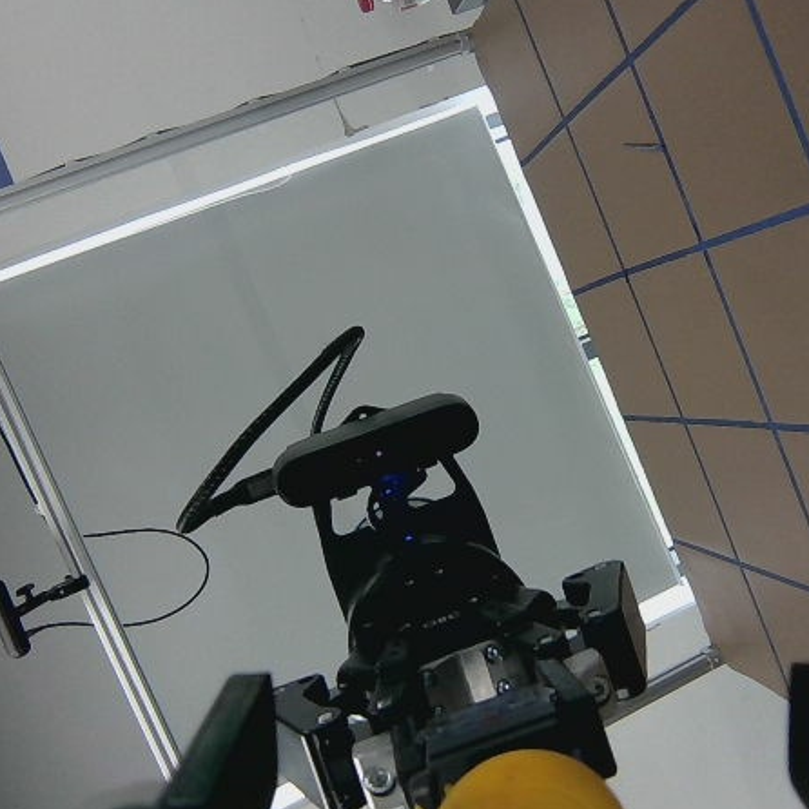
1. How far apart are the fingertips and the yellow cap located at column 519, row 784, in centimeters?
1.7 centimeters
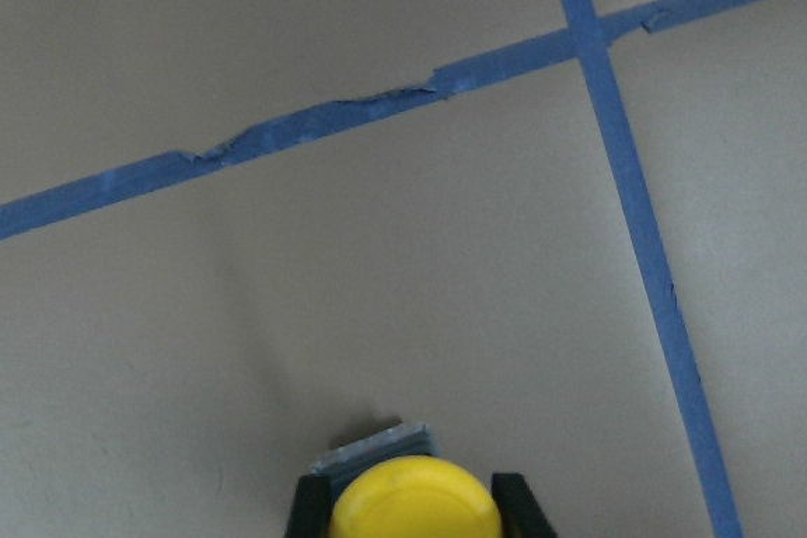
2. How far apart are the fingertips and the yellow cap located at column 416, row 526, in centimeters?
2.4 centimeters
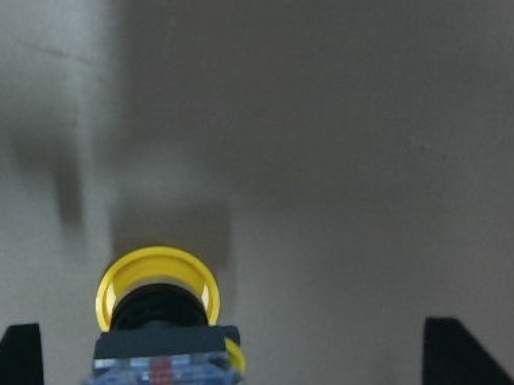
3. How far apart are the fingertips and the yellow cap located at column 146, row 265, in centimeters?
4.3 centimeters
